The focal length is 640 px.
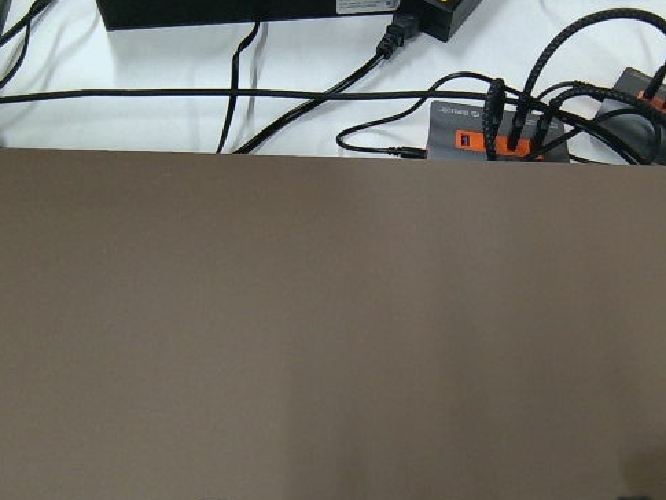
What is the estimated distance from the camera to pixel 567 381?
29.3 cm

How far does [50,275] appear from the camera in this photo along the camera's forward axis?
0.316m

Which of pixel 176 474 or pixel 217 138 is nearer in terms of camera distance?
pixel 176 474

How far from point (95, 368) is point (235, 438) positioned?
0.237 ft

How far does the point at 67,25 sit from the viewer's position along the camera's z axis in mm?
495

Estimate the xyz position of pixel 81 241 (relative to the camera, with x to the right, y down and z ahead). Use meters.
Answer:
(-0.125, -0.004, 0.327)

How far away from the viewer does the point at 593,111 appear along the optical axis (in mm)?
446

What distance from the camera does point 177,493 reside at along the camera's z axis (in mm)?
261

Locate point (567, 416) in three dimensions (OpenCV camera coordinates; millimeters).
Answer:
(107, 76, 283)

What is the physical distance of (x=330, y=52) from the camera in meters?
0.484

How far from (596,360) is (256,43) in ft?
1.100

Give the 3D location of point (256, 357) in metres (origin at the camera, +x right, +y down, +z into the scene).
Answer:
(-0.035, 0.050, 0.295)

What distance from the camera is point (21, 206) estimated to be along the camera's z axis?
0.336m

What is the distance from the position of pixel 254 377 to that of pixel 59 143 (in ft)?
0.801

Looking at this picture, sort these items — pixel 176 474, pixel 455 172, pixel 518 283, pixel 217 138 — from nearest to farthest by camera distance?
pixel 176 474 → pixel 518 283 → pixel 455 172 → pixel 217 138

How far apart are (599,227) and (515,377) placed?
103 mm

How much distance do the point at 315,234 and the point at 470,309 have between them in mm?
88

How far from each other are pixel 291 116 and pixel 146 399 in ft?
0.775

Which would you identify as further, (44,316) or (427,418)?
(44,316)

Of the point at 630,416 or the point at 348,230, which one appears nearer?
the point at 630,416

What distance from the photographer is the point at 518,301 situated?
314 millimetres

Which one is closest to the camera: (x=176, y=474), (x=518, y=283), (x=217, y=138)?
(x=176, y=474)

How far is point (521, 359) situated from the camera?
29.8 cm
